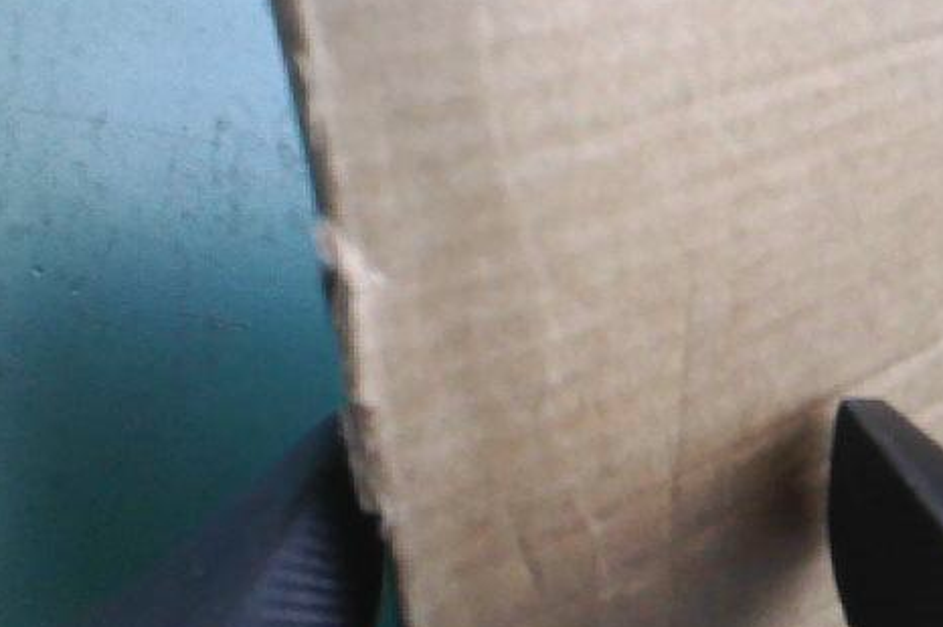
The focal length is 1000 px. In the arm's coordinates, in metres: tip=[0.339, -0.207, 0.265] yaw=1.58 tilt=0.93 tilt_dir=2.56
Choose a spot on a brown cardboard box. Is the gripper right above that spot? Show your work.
Brown cardboard box: at (676, 69)
Going straight down, the gripper lands at: (612, 479)
Gap right in the picture ≈ -0.013 m, after correcting for the viewing angle (in raw pixels, the point is right of the landing spot)
Gap up in the picture ≈ 0.038 m
Picture right, in the arm's axes = (cos(yaw), sin(yaw)) = (cos(1.58), sin(1.58)) = (-0.009, 1.000)
Picture up, in the arm's axes = (-sin(yaw), cos(yaw)) = (-1.000, -0.009)
Move = gap right × picture right + gap up × picture up = -0.013 × (-0.009, 1.000) + 0.038 × (-1.000, -0.009) = (-0.038, -0.013) m
Target = tip + move = (0.339, -0.207) + (-0.038, -0.013) = (0.301, -0.220) m
Distance to move = √((-0.038)² + (-0.013)²) = 0.040 m
Lined up (within 0.02 m)? 0.040 ≥ 0.02, so no
